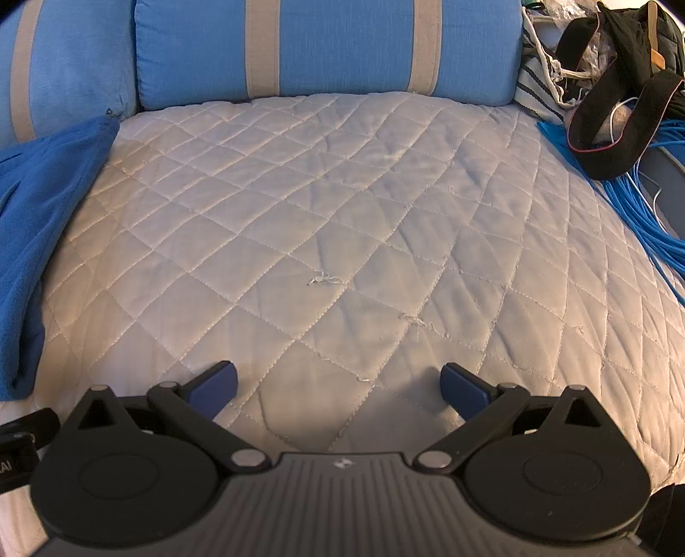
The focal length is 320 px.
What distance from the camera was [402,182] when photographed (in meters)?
0.268

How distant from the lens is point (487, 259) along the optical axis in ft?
0.689

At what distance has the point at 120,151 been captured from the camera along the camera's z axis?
287 millimetres

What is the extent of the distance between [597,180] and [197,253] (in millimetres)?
506

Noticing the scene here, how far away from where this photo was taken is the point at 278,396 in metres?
0.150

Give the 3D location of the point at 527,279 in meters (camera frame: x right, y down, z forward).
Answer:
(0.133, -0.009, 0.201)

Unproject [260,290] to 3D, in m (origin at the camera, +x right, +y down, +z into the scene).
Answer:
(-0.048, -0.001, 0.190)

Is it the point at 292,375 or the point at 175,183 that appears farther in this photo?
the point at 175,183

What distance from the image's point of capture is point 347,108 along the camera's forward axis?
35.9cm

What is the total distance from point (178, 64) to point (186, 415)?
45.8cm

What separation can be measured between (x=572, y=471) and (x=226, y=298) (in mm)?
184

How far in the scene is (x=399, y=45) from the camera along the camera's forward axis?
355 millimetres

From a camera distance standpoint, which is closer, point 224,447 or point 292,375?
point 224,447

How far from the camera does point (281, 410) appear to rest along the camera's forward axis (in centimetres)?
14.6

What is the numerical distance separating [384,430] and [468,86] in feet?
1.707

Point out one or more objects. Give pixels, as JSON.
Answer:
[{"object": "black bag", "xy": [617, 129]}]

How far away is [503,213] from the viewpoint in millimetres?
252

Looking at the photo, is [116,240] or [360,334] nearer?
[360,334]
